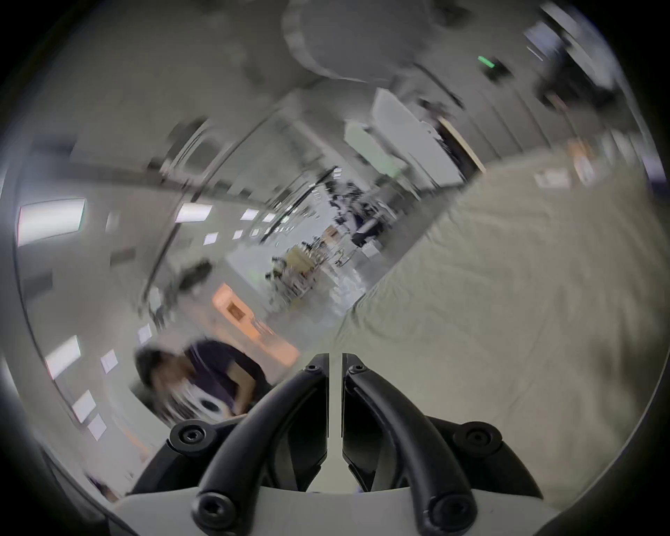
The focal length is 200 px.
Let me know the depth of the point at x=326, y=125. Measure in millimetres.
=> 5115 mm
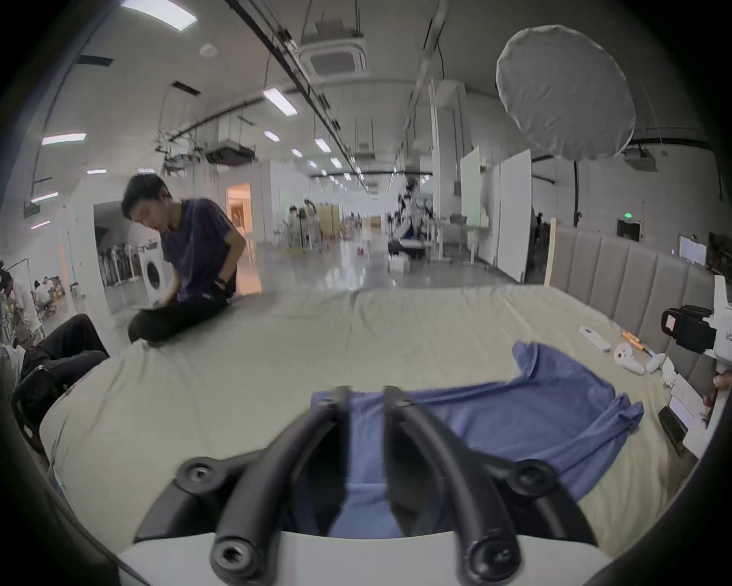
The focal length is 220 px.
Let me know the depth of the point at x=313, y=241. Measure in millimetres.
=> 6085 mm
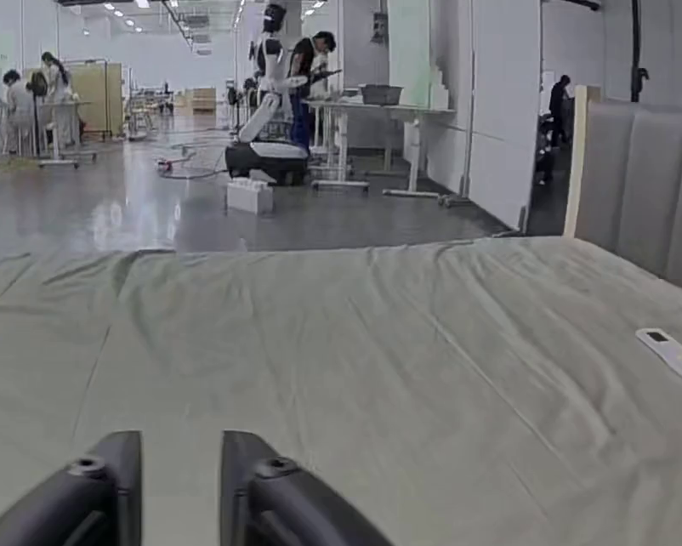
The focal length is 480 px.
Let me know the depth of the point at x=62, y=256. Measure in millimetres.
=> 849 mm
